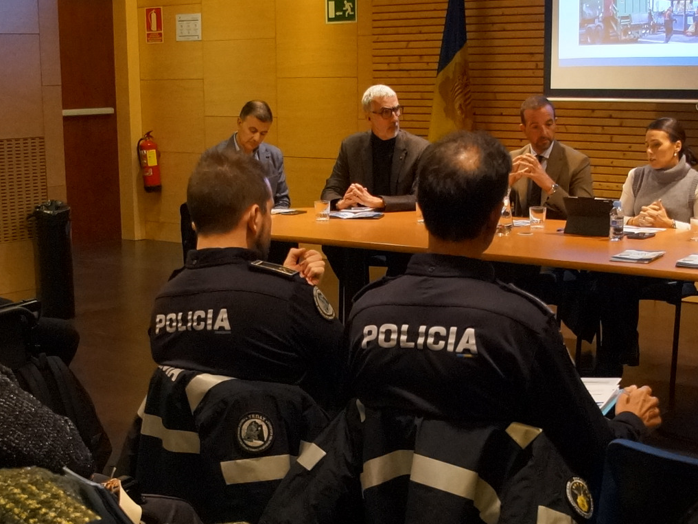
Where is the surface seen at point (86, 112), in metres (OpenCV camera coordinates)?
(-2.44, -1.37, 11.22)

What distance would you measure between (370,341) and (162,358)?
0.77m

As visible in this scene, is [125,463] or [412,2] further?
[412,2]

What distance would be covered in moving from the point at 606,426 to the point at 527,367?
283 millimetres

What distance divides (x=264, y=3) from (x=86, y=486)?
8892mm

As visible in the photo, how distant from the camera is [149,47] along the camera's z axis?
37.3 feet

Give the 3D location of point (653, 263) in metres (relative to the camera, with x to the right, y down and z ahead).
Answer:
(1.24, 0.01, 4.91)

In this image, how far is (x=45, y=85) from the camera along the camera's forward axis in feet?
28.1

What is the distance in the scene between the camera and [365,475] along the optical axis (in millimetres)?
2322

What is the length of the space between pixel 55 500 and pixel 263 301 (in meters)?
1.05

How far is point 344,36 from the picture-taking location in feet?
32.8

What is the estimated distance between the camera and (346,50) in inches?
395

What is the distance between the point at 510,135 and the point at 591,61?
0.87 meters

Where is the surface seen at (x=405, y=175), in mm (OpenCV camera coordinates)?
(328, -492, 6980)

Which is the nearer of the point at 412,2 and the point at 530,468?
the point at 530,468

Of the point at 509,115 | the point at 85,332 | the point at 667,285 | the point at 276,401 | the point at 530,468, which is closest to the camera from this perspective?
the point at 530,468

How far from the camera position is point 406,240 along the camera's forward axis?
5610 millimetres

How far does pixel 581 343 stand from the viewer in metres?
6.61

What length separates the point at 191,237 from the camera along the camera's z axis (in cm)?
731

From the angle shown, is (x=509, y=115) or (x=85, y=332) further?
(x=509, y=115)

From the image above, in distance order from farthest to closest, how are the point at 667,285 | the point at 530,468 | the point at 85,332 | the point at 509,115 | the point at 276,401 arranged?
the point at 509,115 → the point at 85,332 → the point at 667,285 → the point at 276,401 → the point at 530,468

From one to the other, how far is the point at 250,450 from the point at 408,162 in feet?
14.9

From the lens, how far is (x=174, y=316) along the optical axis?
9.36 ft
